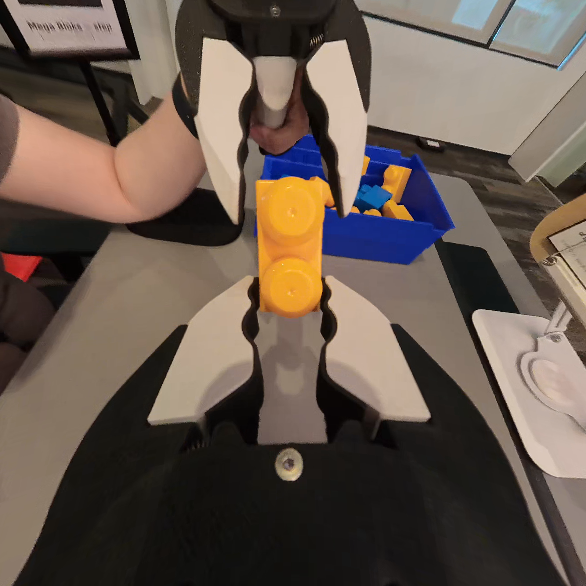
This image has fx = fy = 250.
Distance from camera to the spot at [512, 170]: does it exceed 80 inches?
yes
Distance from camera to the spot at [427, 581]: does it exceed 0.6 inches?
yes
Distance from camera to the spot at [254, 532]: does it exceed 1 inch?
yes
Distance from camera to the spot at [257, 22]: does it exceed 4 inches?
yes
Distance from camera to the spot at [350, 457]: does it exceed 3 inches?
no
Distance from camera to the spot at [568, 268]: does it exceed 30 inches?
no
